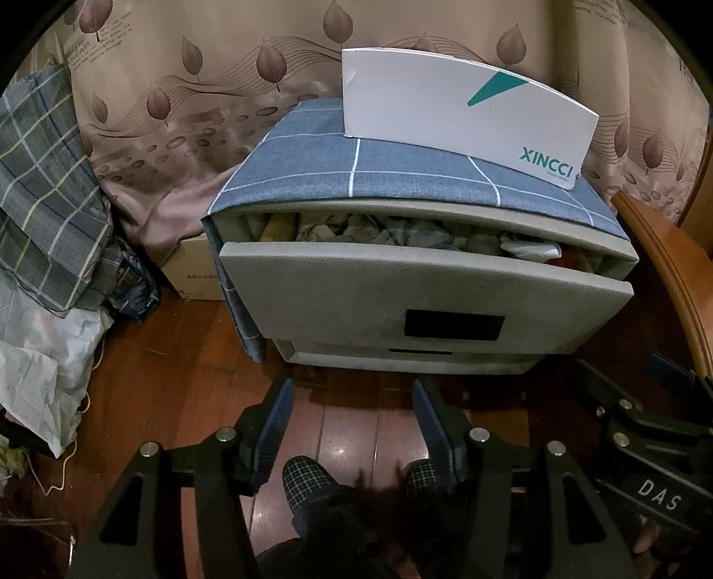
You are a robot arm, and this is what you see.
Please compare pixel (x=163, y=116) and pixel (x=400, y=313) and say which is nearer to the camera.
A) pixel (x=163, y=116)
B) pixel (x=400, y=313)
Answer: B
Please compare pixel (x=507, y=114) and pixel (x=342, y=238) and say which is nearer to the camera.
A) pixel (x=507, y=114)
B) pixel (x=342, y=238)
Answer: A
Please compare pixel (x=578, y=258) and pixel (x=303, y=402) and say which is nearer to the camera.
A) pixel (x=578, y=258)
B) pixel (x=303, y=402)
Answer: A
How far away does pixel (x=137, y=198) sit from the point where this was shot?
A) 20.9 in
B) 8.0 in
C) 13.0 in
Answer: A
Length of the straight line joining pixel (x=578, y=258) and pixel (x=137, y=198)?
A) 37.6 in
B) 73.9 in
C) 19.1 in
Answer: A
